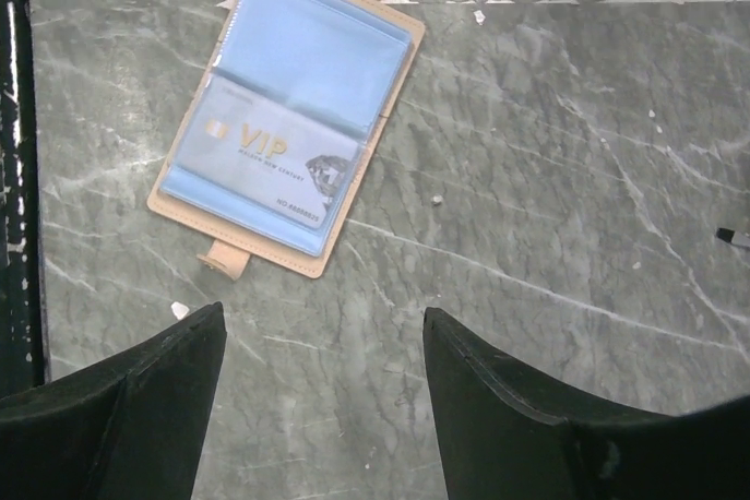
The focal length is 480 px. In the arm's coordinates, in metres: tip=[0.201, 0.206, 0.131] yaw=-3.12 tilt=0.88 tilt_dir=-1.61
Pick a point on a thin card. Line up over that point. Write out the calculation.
Thin card: pixel (258, 147)
Going straight down, the gripper lands at: (313, 294)
Gap right in the picture ≈ -0.031 m
Gap up in the picture ≈ 0.082 m
Picture right, in the arm's axes = (cos(yaw), sin(yaw)) = (cos(-3.12), sin(-3.12)) = (-1.000, -0.022)
Picture up, in the arm's axes = (-sin(yaw), cos(yaw)) = (0.022, -1.000)
Move = gap right × picture right + gap up × picture up = -0.031 × (-1.000, -0.022) + 0.082 × (0.022, -1.000) = (0.033, -0.081) m
New position = tip + move = (0.201, 0.206) + (0.033, -0.081) = (0.234, 0.125) m
Distance to move = √(0.033² + (-0.081)²) = 0.087 m
Already lined up (within 0.02 m)? 0.087 ≥ 0.02, so no
